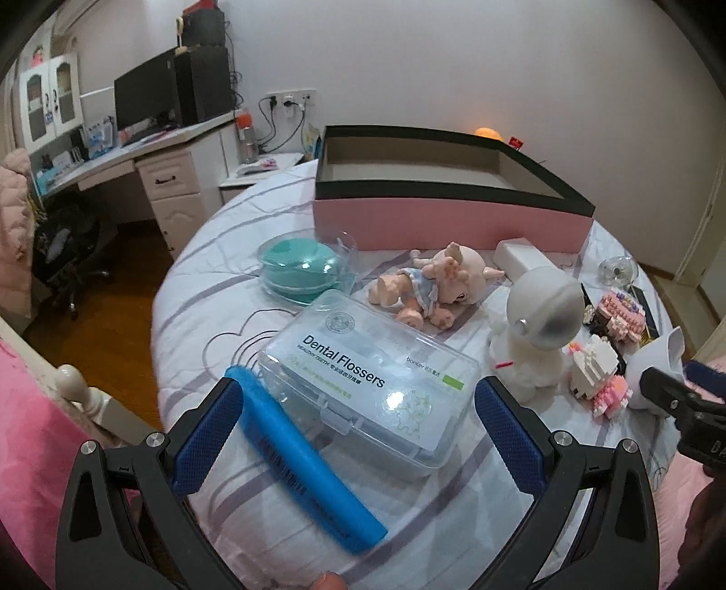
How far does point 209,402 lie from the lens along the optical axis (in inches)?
3.33

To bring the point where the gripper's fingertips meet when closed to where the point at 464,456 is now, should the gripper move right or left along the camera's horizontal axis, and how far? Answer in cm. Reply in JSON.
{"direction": "right", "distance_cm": 5.1}

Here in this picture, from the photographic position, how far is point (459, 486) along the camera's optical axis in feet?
0.32

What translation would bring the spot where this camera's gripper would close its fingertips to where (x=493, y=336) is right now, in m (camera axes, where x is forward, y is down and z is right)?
(0.023, -0.012, 0.083)

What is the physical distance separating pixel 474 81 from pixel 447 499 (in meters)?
1.50

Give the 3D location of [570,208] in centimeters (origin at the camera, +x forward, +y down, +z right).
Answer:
(19.9, -8.6, 20.5)

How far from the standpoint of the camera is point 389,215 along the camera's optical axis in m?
0.20

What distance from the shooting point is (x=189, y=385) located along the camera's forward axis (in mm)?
133

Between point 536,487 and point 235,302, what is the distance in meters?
0.19

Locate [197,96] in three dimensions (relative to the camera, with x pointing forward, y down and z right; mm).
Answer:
(790, -839, -660)

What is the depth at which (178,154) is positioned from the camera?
0.79 m

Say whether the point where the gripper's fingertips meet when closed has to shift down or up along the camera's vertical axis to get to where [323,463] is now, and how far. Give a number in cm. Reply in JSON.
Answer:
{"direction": "down", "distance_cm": 3.0}

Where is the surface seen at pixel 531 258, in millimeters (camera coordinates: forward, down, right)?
(192, -32, 141)

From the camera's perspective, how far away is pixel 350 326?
0.411 feet

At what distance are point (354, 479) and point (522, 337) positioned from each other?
0.329 feet

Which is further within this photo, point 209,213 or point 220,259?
point 209,213

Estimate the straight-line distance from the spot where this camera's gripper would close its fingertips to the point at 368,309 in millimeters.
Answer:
31

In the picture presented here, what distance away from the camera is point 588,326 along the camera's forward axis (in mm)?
161

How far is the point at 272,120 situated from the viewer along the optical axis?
1164 millimetres

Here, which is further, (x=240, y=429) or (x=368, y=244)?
(x=368, y=244)

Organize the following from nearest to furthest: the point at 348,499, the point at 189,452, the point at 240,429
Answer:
the point at 189,452 < the point at 348,499 < the point at 240,429

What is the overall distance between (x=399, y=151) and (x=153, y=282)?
1.48m

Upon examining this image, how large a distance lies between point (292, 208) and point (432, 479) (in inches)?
10.20

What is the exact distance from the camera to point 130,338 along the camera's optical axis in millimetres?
983

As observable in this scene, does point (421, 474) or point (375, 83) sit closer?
point (421, 474)

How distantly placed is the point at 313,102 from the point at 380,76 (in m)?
0.35

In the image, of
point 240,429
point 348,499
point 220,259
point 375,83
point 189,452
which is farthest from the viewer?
point 375,83
